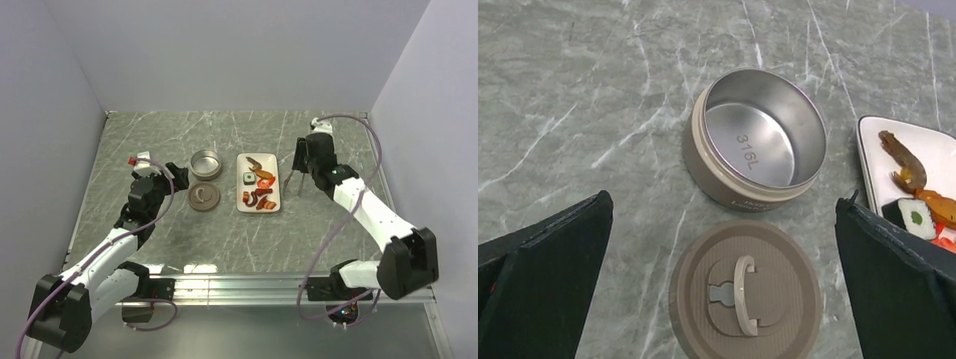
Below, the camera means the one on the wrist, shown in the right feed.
From the fingertips, the distance to the lunch box at <757, 144> comes to 211 millimetres.
